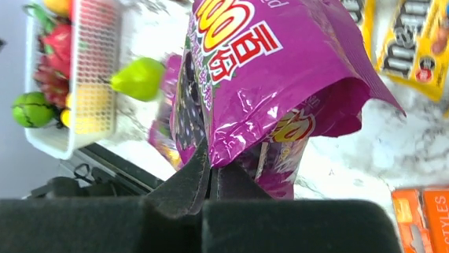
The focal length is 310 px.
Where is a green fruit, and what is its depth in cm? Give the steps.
Pixel: (33, 112)
Endpoints: (29, 93), (36, 127)
Apparent span = sqrt((36 - 29)^2 + (127 - 93)^2) = 35 px
Real span: about 7.4 cm
Depth = focal length * real span / apparent span = 310 * 7.4 / 35 = 65.5 cm
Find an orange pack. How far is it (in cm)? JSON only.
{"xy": [436, 219], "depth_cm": 25.5}
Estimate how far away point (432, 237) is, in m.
0.262
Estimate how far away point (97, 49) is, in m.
0.583
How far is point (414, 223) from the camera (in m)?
0.275
